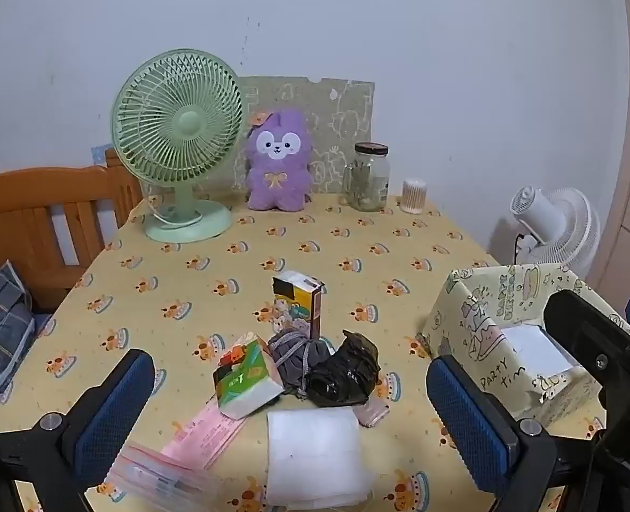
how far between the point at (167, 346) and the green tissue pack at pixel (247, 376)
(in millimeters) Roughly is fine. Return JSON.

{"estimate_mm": 130}

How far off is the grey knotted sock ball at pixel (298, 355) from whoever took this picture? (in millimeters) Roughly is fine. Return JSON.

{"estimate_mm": 280}

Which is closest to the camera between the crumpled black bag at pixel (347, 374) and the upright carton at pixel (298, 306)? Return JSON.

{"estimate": "crumpled black bag"}

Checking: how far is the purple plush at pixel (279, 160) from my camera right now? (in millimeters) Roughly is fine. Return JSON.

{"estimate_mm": 638}

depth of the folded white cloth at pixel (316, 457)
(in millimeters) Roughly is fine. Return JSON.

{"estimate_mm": 206}

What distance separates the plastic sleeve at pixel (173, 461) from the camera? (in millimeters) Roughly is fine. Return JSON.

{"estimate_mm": 202}

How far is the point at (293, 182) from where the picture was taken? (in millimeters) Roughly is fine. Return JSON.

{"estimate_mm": 654}

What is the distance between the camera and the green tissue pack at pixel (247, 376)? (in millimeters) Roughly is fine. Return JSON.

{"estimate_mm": 250}

